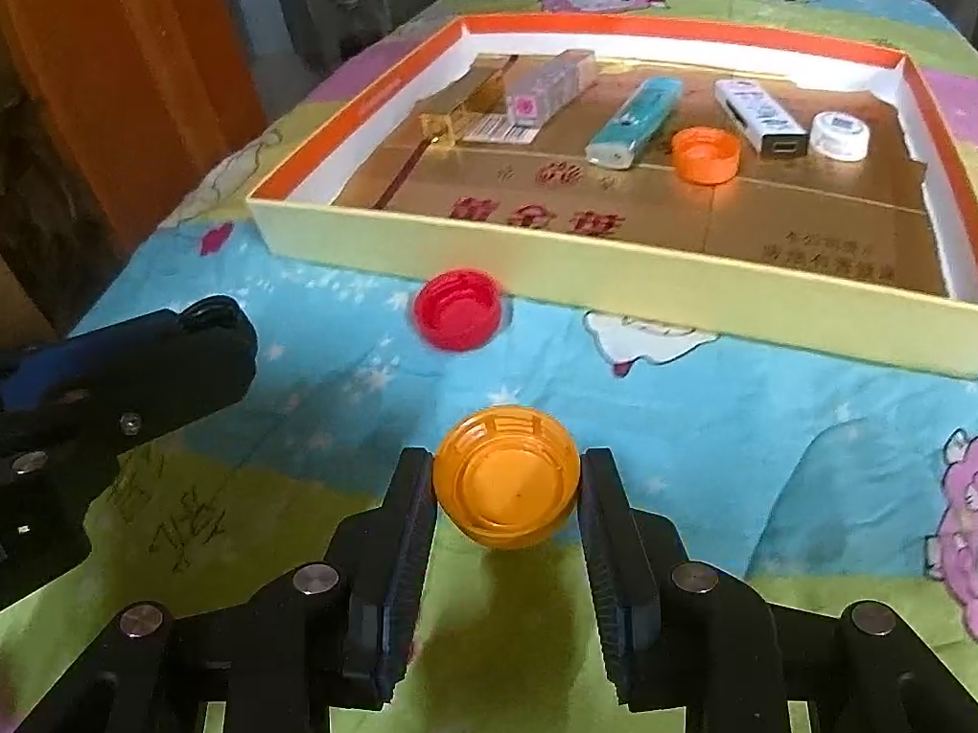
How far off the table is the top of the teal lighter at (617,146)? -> roughly 20 millimeters
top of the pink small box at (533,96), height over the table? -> roughly 27 millimeters
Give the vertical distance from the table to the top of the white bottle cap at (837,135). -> roughly 19 millimeters
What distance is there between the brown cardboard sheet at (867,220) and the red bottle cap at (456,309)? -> roughly 175 millimeters
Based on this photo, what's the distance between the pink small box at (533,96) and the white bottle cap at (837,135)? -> roughly 151 millimeters
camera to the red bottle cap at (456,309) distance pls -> roughly 212 millimeters
